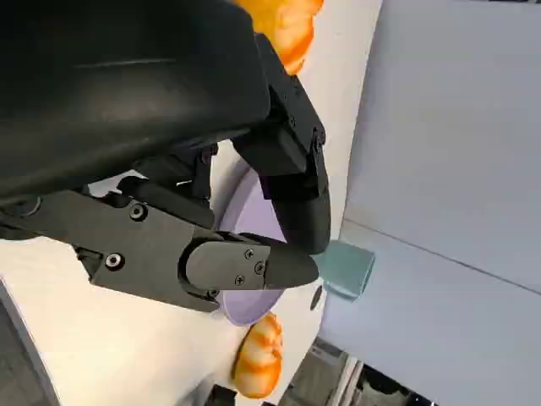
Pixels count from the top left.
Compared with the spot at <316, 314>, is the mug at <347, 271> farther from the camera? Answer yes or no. no
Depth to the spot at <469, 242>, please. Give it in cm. 53.5 centimeters, roughly.
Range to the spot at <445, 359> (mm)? Maybe 630 millimeters.
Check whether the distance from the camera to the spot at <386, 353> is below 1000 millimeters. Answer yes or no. yes
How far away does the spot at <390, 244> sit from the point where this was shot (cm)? It's 61.5 centimeters away.
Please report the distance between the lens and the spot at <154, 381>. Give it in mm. Maybe 277 millimeters.
